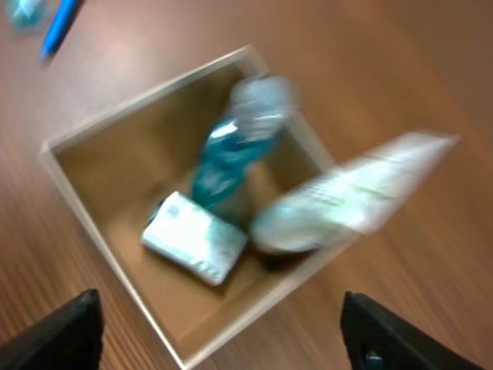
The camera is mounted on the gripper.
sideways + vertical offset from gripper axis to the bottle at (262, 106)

right: 1.7 cm / up: 3.2 cm

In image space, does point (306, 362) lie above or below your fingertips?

below

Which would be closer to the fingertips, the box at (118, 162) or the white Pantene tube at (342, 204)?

the white Pantene tube

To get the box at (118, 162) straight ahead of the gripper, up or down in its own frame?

down

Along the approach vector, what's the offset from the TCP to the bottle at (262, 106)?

12.0 cm

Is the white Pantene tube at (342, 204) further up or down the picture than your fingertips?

up

